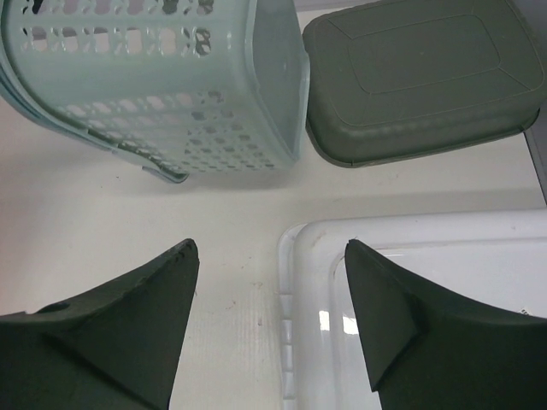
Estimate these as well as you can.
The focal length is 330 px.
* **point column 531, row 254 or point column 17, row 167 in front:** Point column 531, row 254
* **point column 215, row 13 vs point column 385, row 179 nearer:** Point column 215, row 13
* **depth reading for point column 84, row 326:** 2.4 in
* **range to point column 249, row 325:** 16.9 in
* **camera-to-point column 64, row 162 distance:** 20.6 in
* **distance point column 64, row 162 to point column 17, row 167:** 3.1 in
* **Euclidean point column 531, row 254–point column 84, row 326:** 13.9 in
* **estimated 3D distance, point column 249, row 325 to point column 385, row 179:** 10.8 in
